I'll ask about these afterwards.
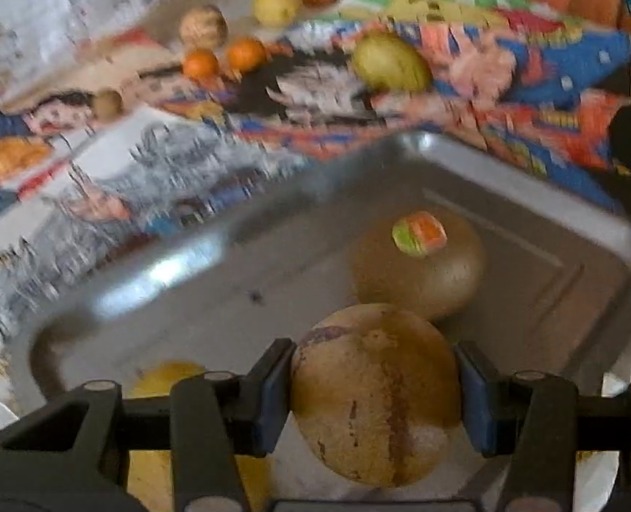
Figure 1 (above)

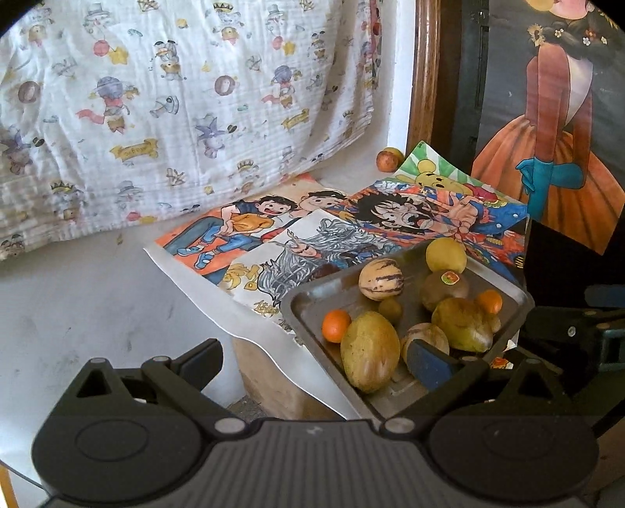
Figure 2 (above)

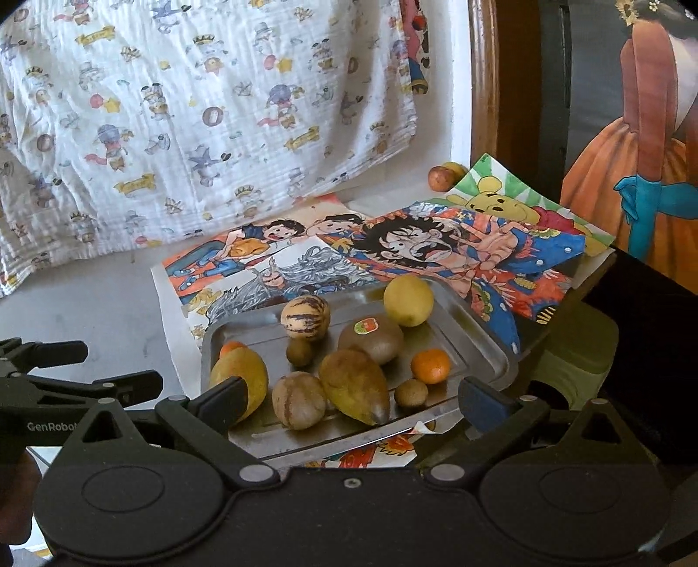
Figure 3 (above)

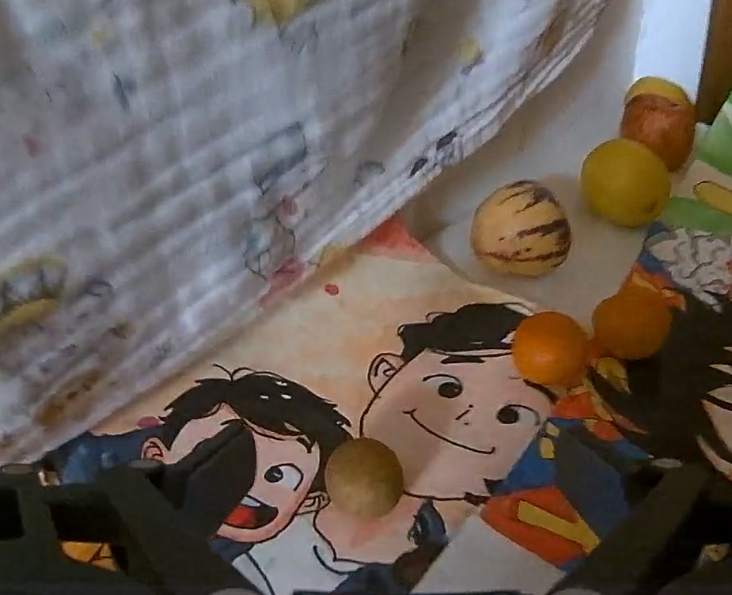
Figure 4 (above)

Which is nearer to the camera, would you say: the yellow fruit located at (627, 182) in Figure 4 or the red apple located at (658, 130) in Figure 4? yellow fruit
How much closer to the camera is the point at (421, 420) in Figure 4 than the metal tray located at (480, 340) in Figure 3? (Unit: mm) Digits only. 97
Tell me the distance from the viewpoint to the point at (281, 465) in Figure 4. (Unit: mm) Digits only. 218
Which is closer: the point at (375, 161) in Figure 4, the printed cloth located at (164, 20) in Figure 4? printed cloth located at (164, 20) in Figure 4
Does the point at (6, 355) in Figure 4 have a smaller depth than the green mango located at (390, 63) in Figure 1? Yes.
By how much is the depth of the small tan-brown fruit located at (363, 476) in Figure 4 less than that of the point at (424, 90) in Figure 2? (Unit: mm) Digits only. 488
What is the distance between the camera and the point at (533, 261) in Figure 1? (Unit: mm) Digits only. 284
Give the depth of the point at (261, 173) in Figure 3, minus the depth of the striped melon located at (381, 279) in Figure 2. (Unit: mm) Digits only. 227
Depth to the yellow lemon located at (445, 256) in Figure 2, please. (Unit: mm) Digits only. 366
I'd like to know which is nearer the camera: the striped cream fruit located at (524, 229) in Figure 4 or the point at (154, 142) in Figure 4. point at (154, 142) in Figure 4
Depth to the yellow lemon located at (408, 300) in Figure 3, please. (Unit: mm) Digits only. 351
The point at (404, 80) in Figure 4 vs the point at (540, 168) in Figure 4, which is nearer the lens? point at (404, 80) in Figure 4
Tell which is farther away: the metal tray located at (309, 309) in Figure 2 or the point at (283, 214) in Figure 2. point at (283, 214) in Figure 2
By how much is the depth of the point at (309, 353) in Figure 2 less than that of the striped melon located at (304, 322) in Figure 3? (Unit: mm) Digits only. 63
